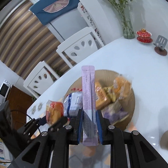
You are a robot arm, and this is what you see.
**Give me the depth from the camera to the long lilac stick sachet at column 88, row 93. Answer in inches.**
4.7 in

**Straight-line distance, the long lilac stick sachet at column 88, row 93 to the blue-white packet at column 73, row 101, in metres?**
0.139 m

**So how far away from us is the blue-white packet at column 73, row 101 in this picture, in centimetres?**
24.6 cm

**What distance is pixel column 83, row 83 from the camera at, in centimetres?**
12.7 cm

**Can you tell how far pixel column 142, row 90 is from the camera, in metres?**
0.252 m

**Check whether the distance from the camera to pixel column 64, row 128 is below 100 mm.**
Yes

